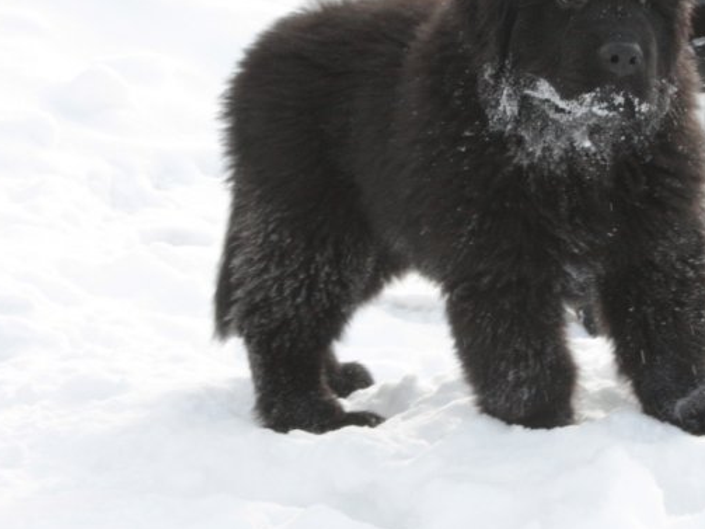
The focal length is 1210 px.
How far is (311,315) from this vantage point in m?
3.37

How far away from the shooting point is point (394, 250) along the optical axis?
3275mm

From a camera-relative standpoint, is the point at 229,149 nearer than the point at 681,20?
No

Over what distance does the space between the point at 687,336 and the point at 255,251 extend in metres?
1.19

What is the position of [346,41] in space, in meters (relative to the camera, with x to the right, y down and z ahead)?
(-0.02, -0.61, 3.33)

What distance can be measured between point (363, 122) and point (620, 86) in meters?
0.75

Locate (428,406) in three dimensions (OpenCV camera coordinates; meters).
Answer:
(0.20, 0.38, 3.23)

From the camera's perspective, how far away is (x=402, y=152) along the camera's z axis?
297 centimetres

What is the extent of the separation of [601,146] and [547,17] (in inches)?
12.9

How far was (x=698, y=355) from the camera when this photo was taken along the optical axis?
292cm

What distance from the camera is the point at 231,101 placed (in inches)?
138

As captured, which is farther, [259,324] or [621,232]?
[259,324]

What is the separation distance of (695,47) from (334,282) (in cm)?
138

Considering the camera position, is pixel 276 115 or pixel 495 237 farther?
pixel 276 115

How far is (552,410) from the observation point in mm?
2853

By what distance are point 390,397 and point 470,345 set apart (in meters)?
0.72

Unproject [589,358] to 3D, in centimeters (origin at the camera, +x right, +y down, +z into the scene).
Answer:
(69, 28, 354)

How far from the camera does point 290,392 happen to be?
3.35 meters

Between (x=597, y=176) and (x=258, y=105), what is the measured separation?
1.05m

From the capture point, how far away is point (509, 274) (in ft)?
9.09

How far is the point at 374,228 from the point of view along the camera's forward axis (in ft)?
10.8
